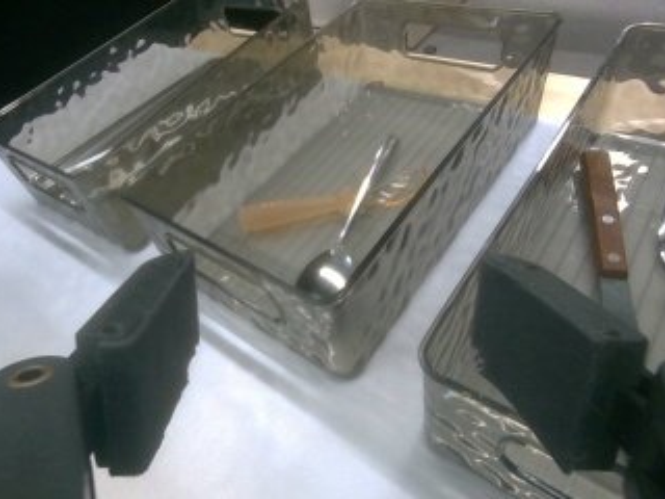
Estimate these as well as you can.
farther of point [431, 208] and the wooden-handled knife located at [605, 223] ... wooden-handled knife located at [605, 223]
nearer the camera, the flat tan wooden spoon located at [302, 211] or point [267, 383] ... point [267, 383]
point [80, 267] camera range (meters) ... 0.321
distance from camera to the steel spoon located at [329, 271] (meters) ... 0.275
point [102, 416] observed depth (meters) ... 0.064
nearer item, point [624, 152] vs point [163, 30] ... point [624, 152]
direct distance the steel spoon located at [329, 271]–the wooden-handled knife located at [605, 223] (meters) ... 0.158
